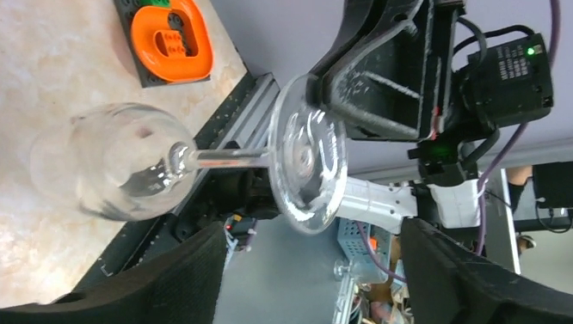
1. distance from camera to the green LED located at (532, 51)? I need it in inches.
10.2 inches
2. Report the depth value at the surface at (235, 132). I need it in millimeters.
646 millimeters
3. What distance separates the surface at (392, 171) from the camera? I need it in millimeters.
850 millimeters
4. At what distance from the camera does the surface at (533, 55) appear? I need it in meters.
0.258 meters
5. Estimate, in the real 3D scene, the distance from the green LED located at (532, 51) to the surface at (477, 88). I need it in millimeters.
44 millimeters
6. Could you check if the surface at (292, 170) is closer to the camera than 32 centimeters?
yes
